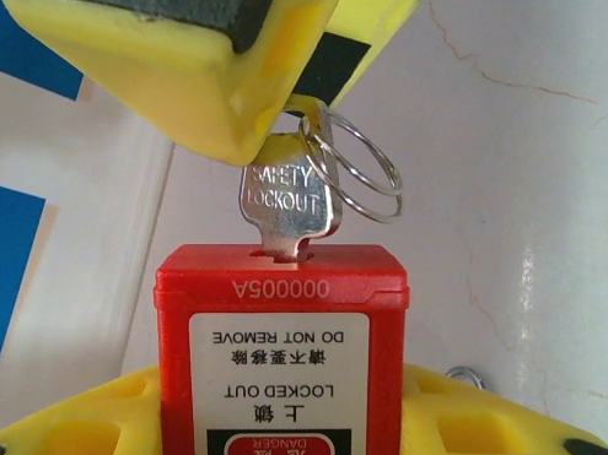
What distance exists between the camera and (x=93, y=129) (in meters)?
0.567

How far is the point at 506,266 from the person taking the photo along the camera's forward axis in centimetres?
22.8

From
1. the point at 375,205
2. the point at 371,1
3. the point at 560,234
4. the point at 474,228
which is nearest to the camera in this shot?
the point at 371,1

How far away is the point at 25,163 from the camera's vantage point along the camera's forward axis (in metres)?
0.518

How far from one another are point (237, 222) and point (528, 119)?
26.1cm

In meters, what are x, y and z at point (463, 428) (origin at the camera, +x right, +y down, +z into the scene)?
(0.024, 0.030, 0.074)

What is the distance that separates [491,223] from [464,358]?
2.59 inches

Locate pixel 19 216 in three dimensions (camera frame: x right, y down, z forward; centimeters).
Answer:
(-31.3, -1.2, 50.9)

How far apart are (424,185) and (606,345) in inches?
4.78

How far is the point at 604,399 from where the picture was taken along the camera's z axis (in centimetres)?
18.5

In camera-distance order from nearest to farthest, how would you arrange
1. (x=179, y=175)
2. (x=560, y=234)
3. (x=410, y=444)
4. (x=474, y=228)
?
(x=410, y=444)
(x=560, y=234)
(x=474, y=228)
(x=179, y=175)

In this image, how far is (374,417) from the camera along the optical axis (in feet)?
0.243

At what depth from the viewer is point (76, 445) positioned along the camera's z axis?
71mm

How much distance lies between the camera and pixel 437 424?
71 mm

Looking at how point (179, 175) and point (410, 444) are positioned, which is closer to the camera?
point (410, 444)

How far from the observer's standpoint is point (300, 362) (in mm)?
72

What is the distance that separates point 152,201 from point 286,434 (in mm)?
566

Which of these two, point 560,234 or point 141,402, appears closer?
point 141,402

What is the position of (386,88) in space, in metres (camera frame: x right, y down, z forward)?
(0.055, -0.094, 0.326)

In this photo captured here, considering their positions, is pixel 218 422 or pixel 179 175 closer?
pixel 218 422

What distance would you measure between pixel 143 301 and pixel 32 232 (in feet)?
0.472

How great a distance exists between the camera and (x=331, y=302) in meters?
0.072

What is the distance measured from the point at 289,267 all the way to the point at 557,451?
4.2cm
